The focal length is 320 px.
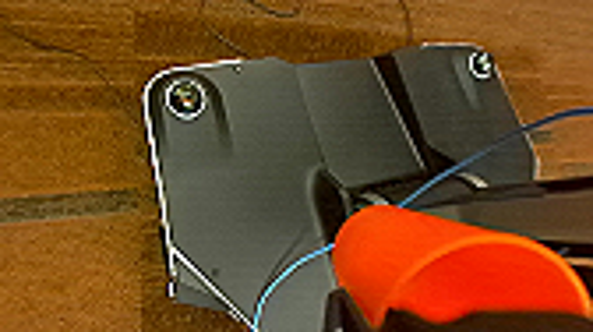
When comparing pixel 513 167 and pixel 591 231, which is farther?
pixel 513 167

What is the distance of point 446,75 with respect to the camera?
587 mm

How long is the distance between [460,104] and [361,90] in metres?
0.18

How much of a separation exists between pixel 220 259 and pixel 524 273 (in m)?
0.33

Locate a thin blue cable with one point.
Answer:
[457, 167]

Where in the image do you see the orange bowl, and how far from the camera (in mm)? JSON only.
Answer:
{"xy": [450, 266], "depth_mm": 156}

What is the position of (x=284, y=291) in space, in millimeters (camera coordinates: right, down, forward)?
(-15, 156, 398)

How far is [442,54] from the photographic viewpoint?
0.60m

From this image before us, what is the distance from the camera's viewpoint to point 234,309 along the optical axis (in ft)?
1.25

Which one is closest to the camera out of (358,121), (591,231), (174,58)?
(591,231)

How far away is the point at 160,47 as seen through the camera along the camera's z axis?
635 millimetres

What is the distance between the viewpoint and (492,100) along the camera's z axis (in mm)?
602

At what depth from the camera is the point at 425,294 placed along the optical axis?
0.16 m

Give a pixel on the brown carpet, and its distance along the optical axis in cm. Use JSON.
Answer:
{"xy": [72, 107], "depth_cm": 57.3}

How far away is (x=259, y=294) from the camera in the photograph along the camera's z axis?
39.1 cm

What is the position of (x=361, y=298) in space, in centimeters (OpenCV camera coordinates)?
(2.6, 5.3, 12.8)

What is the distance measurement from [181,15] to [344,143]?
1.394 ft

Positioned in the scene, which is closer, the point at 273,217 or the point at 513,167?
the point at 273,217

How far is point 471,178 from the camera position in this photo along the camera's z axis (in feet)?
1.40

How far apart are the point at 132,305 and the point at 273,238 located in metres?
0.33
